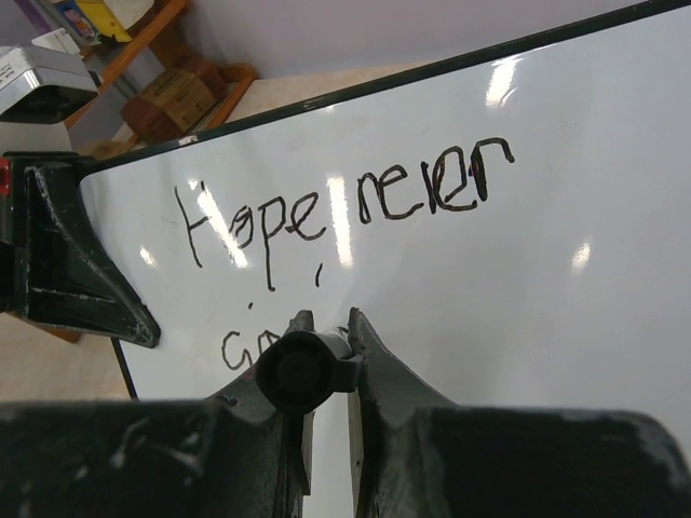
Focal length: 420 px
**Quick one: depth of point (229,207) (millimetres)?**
237 millimetres

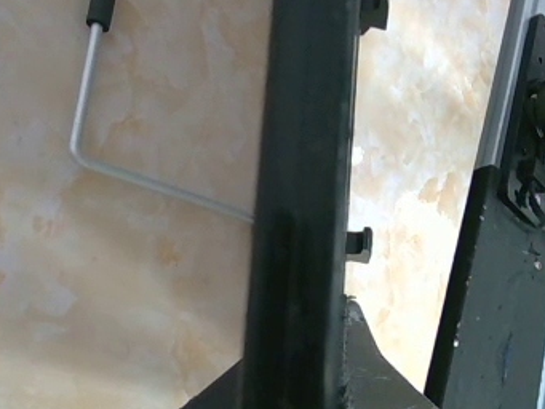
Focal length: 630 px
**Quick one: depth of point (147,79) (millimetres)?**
297 millimetres

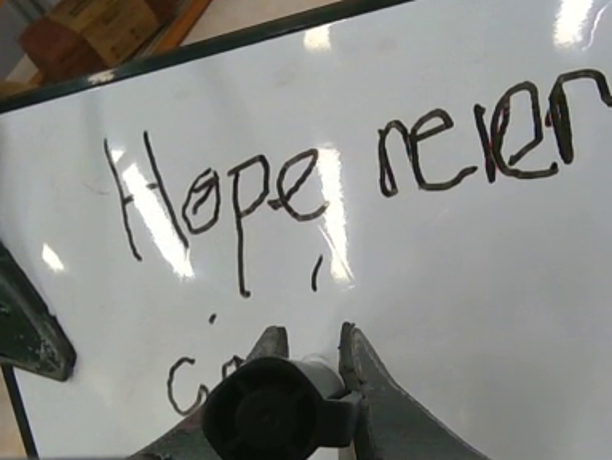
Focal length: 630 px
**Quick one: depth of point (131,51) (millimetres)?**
703 millimetres

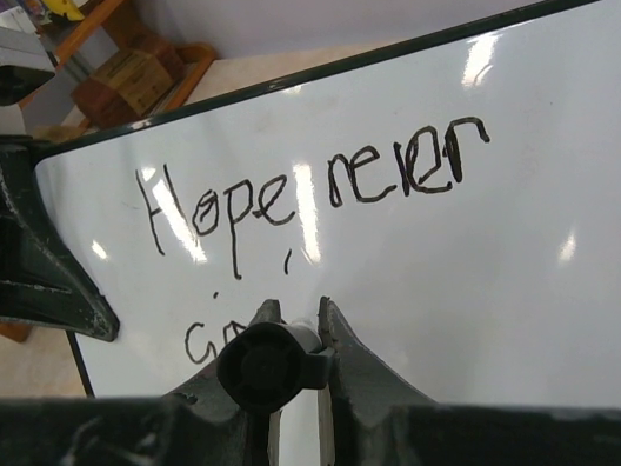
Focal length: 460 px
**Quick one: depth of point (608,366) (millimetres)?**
200 millimetres

